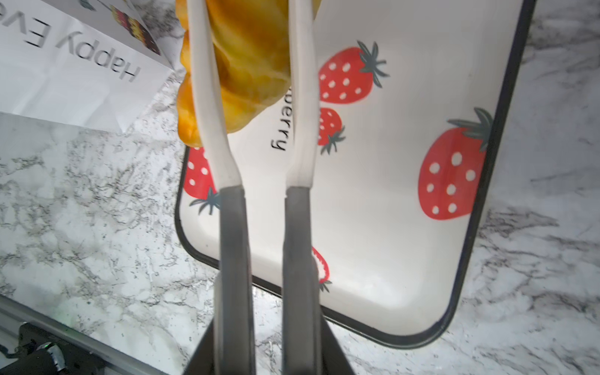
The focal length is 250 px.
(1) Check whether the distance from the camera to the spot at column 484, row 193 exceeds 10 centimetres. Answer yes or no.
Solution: Yes.
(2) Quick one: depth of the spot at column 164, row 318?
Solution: I'd say 0.297 metres.
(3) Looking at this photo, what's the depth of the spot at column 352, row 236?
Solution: The depth is 0.228 metres.
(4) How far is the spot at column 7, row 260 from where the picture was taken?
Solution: It's 0.401 metres away.
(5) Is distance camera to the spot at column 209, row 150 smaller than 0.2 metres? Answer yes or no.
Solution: Yes.
